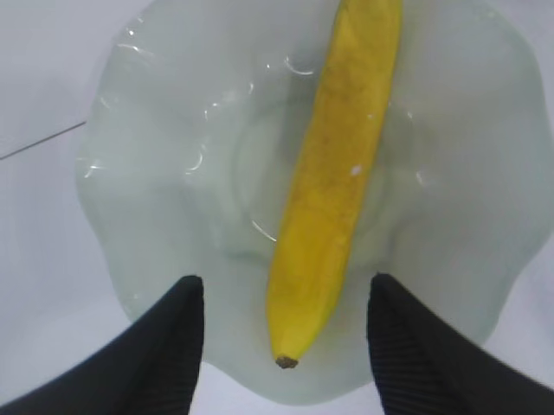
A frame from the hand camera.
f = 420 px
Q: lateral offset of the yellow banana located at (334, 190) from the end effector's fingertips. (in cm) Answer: 2.3 centimeters to the right
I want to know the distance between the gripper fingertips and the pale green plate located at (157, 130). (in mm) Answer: 152 millimeters
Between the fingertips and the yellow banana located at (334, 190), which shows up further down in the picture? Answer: the fingertips
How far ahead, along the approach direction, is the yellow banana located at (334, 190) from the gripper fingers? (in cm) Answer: 8.1 centimeters
